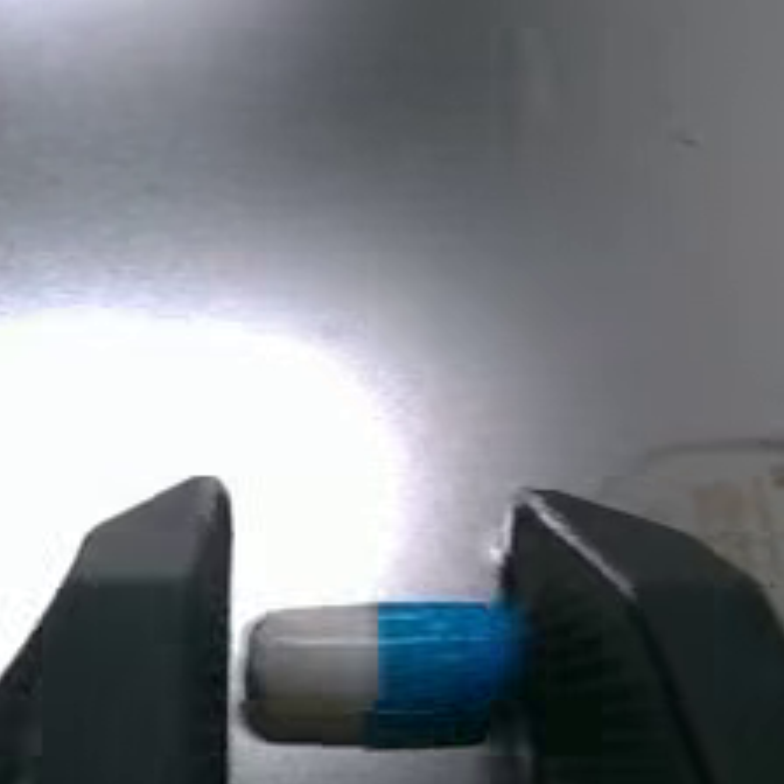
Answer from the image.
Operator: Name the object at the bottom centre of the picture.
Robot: It is a capsule-shaped object, half blue and half greyish white.
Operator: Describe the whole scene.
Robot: Two dark gripper jaws reach in from the bottom of the view, with a blue and greyish-white capsule-shaped object between them. Behind them is a plain grey surface with a very bright white glare on the left. A blurry, pale beige item is partly visible at the right edge.
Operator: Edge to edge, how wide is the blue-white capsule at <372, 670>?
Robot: 1.0cm.
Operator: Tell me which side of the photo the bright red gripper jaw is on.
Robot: Neither; both jaws are black or dark grey.
